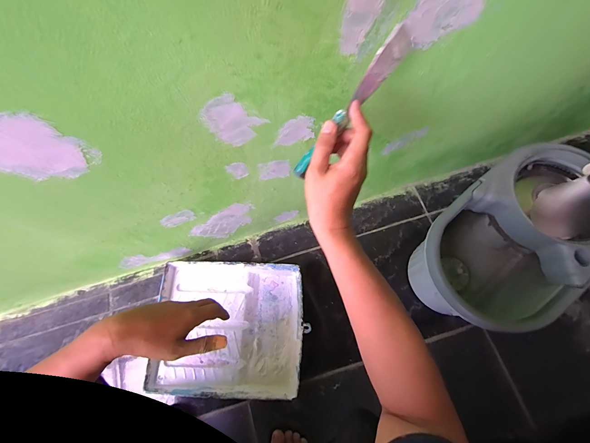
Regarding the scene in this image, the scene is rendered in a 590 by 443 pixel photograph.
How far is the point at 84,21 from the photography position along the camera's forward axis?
0.22 metres

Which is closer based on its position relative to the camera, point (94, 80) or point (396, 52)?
point (94, 80)

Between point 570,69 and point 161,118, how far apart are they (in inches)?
28.72

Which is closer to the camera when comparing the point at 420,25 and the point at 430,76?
the point at 420,25

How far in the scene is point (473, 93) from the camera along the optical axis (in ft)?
1.61

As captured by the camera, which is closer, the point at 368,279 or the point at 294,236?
the point at 368,279

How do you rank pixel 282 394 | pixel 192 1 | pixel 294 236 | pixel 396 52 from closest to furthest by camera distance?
pixel 192 1
pixel 396 52
pixel 282 394
pixel 294 236

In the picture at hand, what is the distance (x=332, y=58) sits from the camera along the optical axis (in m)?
0.33

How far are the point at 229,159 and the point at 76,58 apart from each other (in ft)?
0.72

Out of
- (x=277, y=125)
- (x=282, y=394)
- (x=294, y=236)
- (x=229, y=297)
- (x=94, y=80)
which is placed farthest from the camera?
(x=294, y=236)

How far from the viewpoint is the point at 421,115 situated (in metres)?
0.49

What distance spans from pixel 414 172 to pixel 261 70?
1.788 ft

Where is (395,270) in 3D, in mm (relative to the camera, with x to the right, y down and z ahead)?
(260, 128, 718)

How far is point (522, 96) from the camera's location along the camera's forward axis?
0.57 m

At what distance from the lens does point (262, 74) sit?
318 millimetres

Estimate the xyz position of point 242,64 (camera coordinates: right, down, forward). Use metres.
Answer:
(-0.057, -0.168, 0.298)

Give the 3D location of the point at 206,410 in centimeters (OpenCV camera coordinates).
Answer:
(-20.8, 44.2, 64.8)

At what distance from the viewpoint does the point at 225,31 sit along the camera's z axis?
26.4 centimetres

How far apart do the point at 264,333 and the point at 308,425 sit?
219mm

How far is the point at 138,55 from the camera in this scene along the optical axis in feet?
0.83

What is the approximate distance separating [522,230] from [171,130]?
0.67m

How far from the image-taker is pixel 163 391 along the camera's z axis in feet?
1.99

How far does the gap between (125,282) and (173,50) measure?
2.228ft
